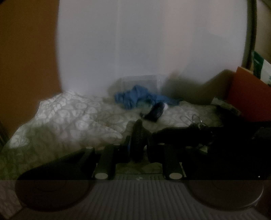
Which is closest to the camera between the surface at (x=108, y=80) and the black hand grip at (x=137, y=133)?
black hand grip at (x=137, y=133)

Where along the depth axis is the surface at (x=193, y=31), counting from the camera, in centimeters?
16

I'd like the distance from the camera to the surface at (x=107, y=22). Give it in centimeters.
13

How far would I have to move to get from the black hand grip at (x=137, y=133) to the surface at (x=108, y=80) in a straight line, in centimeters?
10

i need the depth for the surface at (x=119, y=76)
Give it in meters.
0.18

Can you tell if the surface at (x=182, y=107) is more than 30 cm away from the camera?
Nope.

